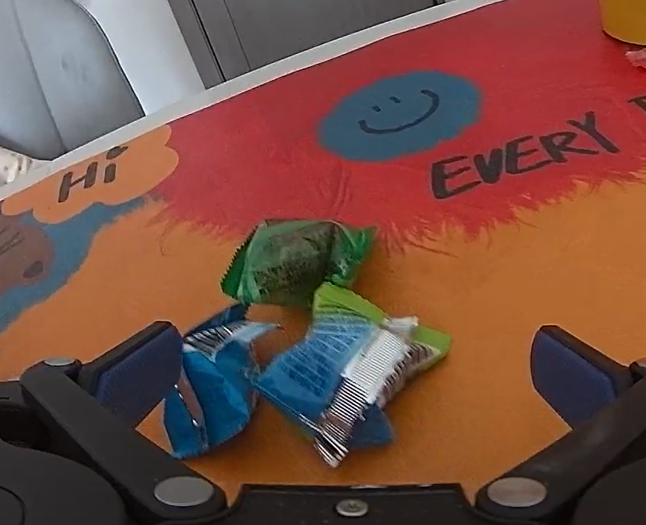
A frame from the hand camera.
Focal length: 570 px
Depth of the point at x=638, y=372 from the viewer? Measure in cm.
Approximately 8.7 cm

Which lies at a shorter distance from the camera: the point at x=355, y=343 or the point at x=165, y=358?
The point at x=165, y=358

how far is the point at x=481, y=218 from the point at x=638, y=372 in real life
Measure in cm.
Approximately 15.0 cm

